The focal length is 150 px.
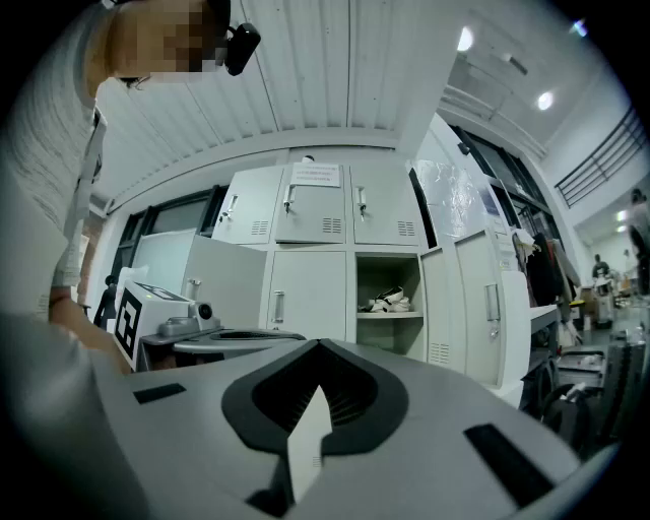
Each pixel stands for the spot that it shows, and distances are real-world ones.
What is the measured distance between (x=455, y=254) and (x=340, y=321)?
400mm

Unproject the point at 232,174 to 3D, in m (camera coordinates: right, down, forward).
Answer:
(-0.989, -0.923, 1.369)

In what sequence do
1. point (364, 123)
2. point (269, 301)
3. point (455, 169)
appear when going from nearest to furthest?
1. point (269, 301)
2. point (455, 169)
3. point (364, 123)

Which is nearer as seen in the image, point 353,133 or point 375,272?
point 375,272

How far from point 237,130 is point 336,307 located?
1.779m

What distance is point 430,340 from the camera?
414 millimetres

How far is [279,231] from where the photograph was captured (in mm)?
527

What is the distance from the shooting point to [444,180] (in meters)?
0.616

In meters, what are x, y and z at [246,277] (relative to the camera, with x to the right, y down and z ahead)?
(-0.257, 0.057, 0.470)

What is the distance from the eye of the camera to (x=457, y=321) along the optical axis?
13.36 inches

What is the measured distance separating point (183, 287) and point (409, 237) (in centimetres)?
77.9

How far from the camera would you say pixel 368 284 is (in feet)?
2.732

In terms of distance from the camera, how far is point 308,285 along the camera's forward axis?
485 millimetres

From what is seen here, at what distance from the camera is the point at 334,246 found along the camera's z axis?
52.1 cm

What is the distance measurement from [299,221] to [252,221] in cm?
19.5

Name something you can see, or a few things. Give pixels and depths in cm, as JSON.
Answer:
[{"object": "sheet", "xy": [315, 175], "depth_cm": 60.7}]

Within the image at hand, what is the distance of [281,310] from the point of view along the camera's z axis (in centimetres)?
46.5

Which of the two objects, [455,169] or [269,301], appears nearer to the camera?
[269,301]
